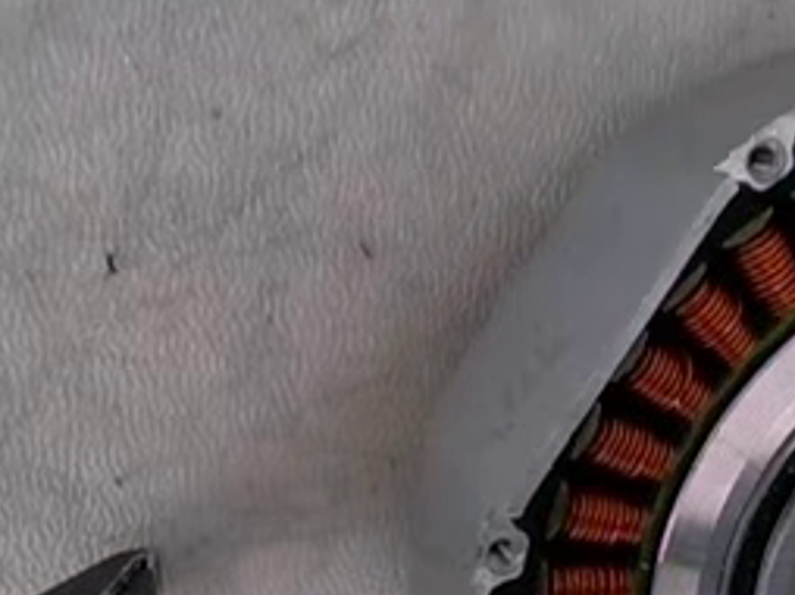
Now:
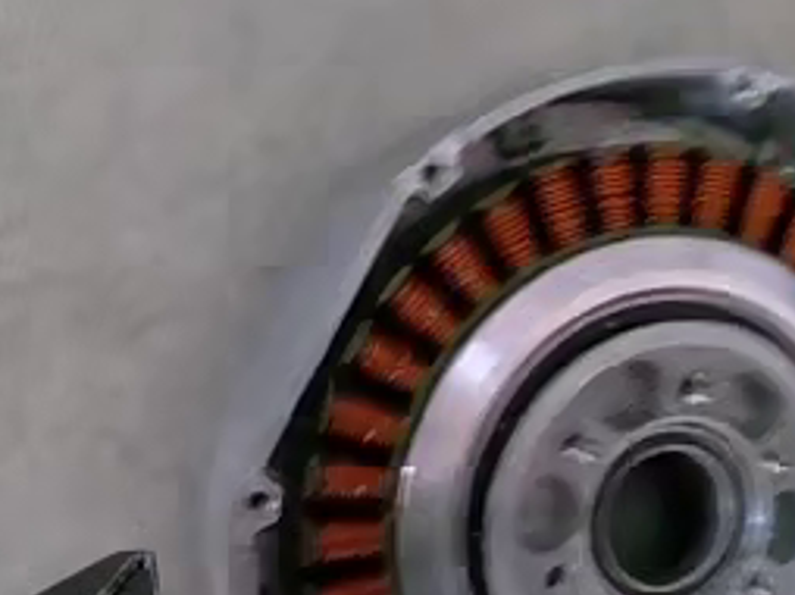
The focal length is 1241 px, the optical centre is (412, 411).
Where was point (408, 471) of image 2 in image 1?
moved
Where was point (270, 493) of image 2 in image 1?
moved
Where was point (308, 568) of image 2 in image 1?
moved
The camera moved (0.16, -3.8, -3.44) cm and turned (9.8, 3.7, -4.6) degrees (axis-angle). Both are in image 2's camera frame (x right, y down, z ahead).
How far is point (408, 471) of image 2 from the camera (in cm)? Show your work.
In image 1: it moved, so can't triangulate
Depth by eye: about 12.7 cm
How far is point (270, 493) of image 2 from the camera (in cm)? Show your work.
In image 1: it moved, so can't triangulate
Depth by eye: about 12.6 cm
